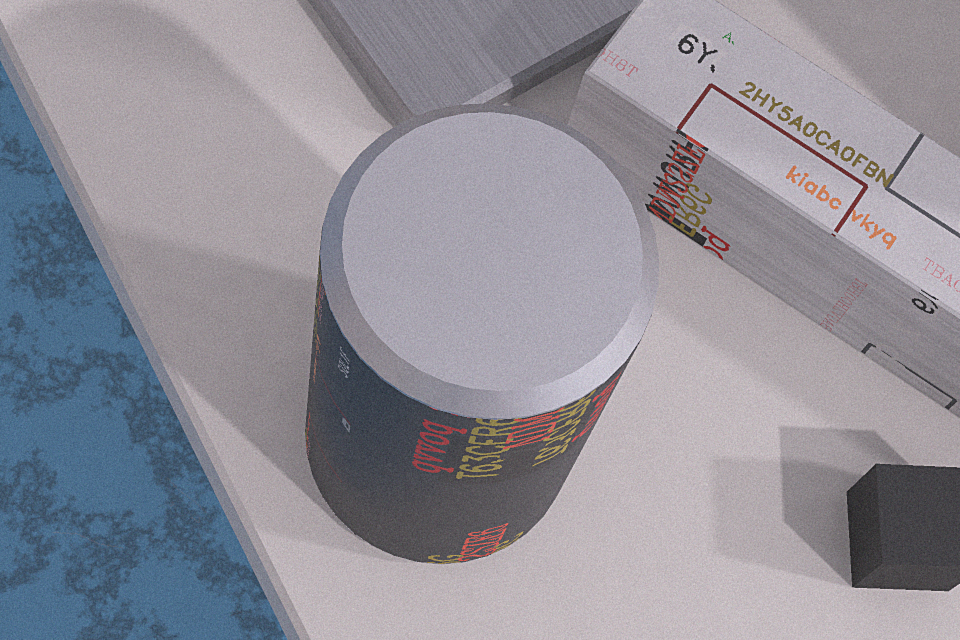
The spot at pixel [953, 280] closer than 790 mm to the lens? Yes
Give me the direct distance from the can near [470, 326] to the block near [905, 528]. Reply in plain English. The Euclidean distance from the can near [470, 326] to the block near [905, 528] measures 151 mm.
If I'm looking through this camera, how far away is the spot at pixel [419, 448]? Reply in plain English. The spot at pixel [419, 448] lies at roughly 382 mm from the camera.
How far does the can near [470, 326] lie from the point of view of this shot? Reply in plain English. From the lens, the can near [470, 326] is about 359 mm away.
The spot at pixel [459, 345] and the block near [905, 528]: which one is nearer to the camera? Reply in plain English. Of the spot at pixel [459, 345] and the block near [905, 528], the lower depth value goes to the spot at pixel [459, 345].
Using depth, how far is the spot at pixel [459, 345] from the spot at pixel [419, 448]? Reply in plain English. From the spot at pixel [459, 345] to the spot at pixel [419, 448] it is 33 mm.
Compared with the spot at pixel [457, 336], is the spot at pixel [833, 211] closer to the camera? No
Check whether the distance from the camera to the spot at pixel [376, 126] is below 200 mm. No
